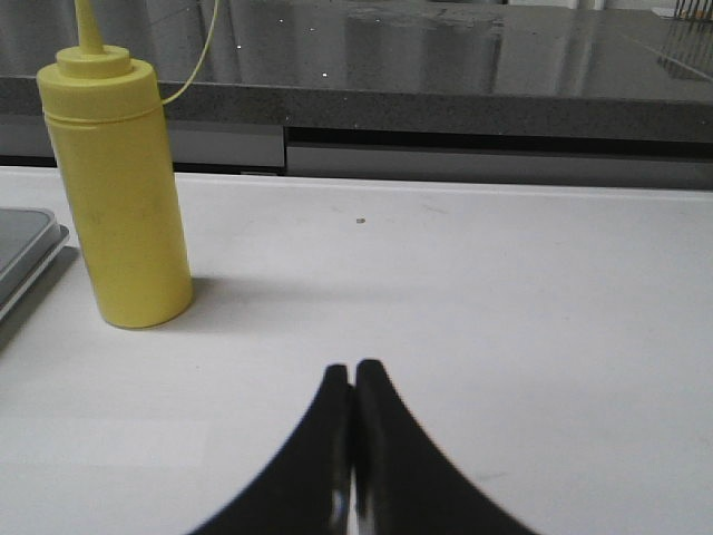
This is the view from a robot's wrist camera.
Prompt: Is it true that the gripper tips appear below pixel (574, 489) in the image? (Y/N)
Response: N.

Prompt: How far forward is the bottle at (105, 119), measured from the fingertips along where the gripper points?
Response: About 0.197 metres, forward only.

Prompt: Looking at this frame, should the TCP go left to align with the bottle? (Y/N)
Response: Y

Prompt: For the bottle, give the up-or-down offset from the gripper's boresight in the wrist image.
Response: 0.035 metres up in the tool frame.

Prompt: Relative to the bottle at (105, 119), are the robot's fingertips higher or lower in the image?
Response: In the image, the robot's fingertips appear lower than the bottle at (105, 119).

